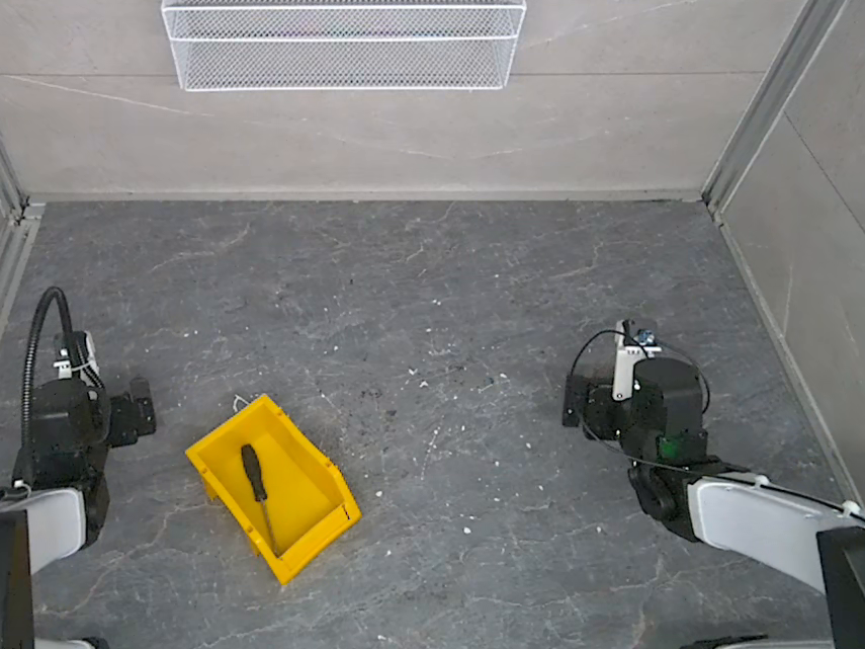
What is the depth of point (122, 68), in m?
1.08
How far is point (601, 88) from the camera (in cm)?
112.0
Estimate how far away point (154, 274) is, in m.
1.14
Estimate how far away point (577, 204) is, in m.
1.24
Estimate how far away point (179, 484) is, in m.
0.92
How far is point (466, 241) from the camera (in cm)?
117.7
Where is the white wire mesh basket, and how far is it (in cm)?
(247, 30), 90.4 cm
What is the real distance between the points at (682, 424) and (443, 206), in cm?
59.4
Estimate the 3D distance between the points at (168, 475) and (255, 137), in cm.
53.9
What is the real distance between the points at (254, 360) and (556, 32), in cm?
63.2
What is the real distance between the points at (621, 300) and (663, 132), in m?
0.29
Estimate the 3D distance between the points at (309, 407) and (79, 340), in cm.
32.0
